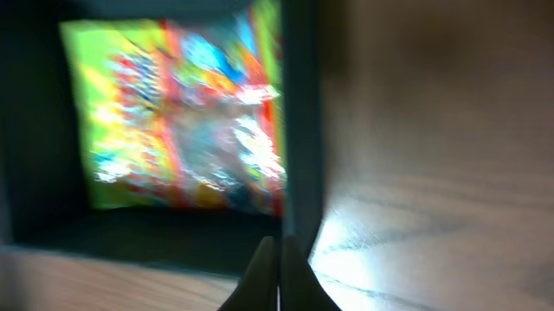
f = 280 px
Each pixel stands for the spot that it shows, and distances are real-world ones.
Question: How far is pixel column 61, row 178 away from pixel column 69, row 161?
Answer: 1.4 cm

Question: What depth does the camera see pixel column 142, row 235 at?
Answer: 18.3 cm

Question: depth of pixel column 250, row 203
Answer: 19.3 cm

Question: Guess how far pixel column 69, row 161 is from the lens.
Answer: 21.8 cm

Question: From where this photo was taken, how far away is pixel column 61, row 178?
Answer: 21.2 cm

